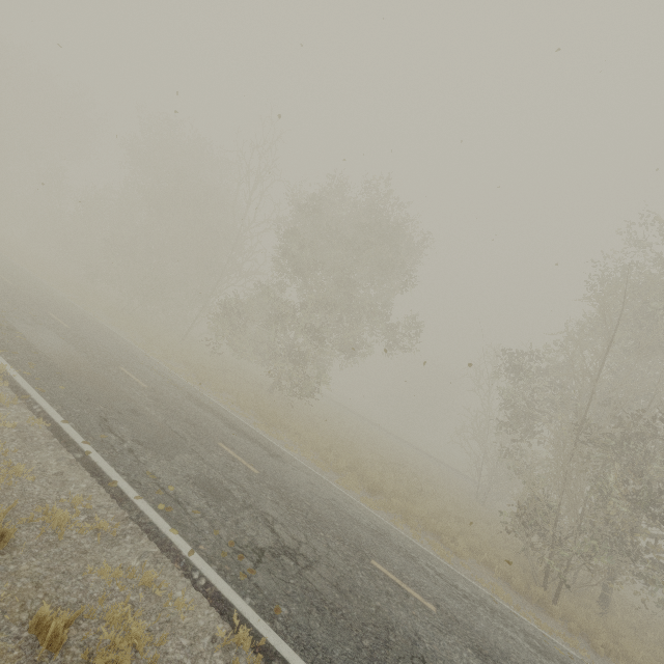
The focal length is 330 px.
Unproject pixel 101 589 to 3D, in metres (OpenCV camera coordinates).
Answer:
(-2.76, 3.08, 3.97)

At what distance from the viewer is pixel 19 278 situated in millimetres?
16875

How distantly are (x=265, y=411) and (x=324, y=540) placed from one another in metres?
9.89

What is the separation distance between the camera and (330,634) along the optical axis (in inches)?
191

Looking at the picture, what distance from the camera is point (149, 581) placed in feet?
14.1

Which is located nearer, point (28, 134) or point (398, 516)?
point (398, 516)

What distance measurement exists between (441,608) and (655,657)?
457 inches

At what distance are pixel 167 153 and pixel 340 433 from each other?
3024cm

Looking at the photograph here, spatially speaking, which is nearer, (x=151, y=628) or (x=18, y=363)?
(x=151, y=628)

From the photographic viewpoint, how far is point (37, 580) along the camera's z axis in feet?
12.1

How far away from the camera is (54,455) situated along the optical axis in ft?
19.0

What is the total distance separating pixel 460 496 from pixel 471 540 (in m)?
9.30

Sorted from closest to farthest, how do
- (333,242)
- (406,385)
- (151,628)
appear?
(151,628) < (333,242) < (406,385)

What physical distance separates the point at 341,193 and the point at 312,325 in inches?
431

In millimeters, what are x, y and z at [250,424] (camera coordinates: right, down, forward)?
(-3457, 3942, 14094)

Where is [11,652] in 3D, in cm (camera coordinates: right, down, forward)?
(-289, 289, 300)

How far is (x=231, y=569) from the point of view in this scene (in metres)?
5.13

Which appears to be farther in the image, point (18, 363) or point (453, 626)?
point (18, 363)

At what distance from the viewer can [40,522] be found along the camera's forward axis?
14.5 feet

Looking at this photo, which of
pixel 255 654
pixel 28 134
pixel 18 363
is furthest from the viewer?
pixel 28 134
